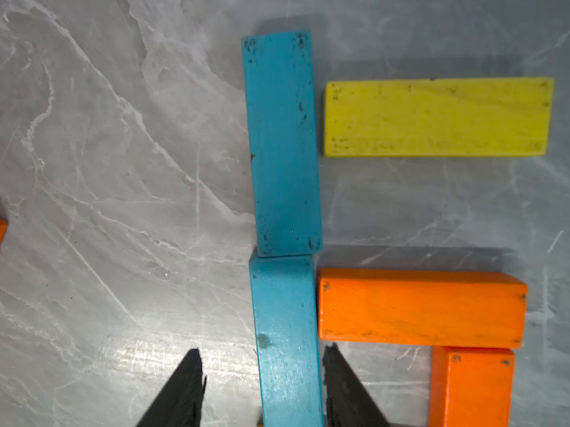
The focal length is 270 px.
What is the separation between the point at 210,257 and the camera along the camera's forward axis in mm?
141

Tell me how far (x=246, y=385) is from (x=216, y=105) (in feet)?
0.458

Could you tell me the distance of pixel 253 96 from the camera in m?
0.117

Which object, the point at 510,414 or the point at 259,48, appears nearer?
the point at 259,48

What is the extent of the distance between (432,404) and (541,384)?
0.056m

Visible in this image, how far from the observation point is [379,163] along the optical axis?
135 mm

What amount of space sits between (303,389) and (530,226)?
13.1cm

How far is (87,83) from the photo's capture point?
5.08 inches

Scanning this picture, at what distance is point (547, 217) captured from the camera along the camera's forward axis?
0.458 ft

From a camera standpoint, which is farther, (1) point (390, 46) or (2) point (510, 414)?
(2) point (510, 414)

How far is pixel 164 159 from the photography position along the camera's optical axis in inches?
5.29

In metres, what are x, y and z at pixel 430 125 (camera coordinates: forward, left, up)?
(0.119, -0.060, 0.034)

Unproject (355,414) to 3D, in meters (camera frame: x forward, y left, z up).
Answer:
(0.069, -0.017, -0.045)

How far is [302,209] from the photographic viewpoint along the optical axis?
12.3cm

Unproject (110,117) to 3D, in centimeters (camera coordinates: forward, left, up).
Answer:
(13.1, 8.8, 4.6)

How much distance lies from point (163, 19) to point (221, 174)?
73mm

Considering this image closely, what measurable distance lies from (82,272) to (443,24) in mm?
212

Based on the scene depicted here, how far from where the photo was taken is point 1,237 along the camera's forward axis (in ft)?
0.450

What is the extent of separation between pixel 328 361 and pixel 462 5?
15.0 centimetres

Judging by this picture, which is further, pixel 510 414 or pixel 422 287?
pixel 510 414

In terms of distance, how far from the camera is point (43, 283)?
0.468ft
